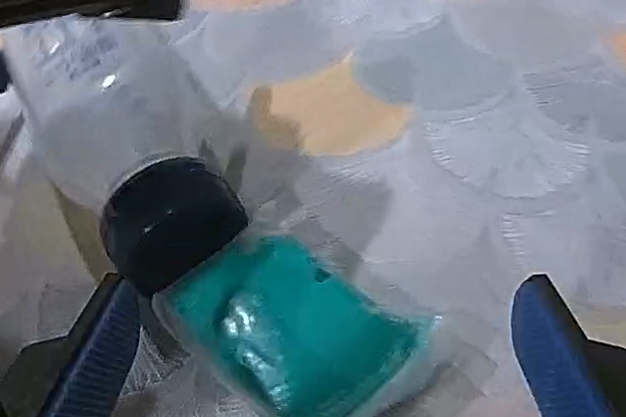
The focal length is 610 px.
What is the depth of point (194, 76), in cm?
23.5
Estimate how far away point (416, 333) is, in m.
0.142
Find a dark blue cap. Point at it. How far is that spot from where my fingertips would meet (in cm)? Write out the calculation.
Where the fingertips would meet: pixel (336, 303), depth: about 12.9 cm
Dark blue cap: pixel (174, 212), depth: about 14.7 cm
Forward = object depth - fingertip depth = 14.7 - 12.9 = 1.8 cm
Right of the fingertips: about -4.0 cm
Down from the fingertips: about -1.7 cm
Straight-line distance = sqrt(forward^2 + right^2 + down^2) = sqrt(1.8^2 + (-4.0)^2 + (-1.7)^2) = 4.7 cm
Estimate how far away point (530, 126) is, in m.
0.204
